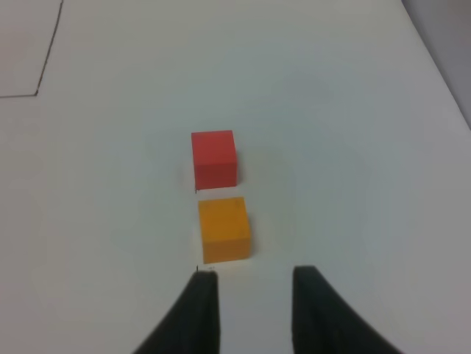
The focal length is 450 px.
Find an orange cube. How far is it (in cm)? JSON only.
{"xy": [224, 229], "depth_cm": 36.0}
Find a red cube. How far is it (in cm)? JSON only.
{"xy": [214, 156], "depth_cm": 40.4}
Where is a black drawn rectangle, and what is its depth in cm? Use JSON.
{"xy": [40, 74], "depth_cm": 52.4}
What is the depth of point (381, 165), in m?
0.464
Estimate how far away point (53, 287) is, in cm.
36.2
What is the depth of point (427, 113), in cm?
51.7
